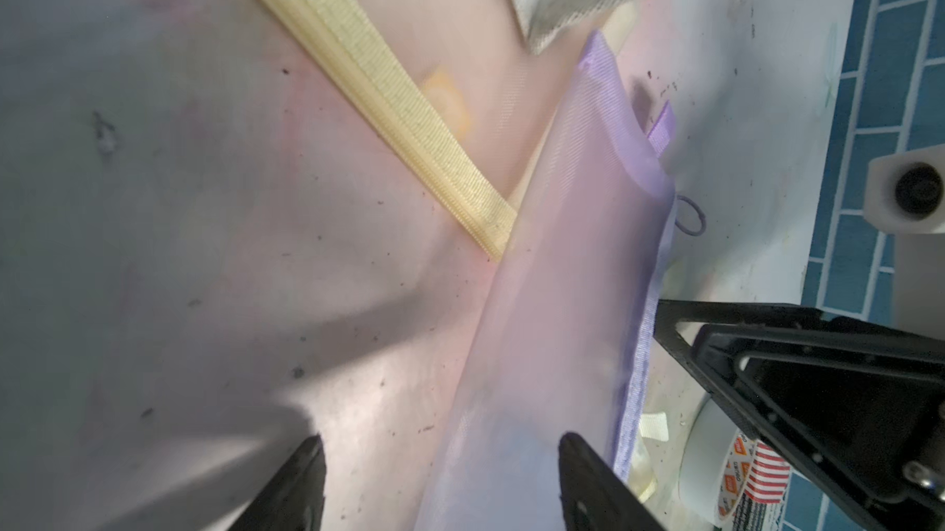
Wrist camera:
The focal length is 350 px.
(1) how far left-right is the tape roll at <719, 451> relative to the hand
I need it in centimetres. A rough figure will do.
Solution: Right 21 cm.
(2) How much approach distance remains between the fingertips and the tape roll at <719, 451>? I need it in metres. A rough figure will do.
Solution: 0.11 m.
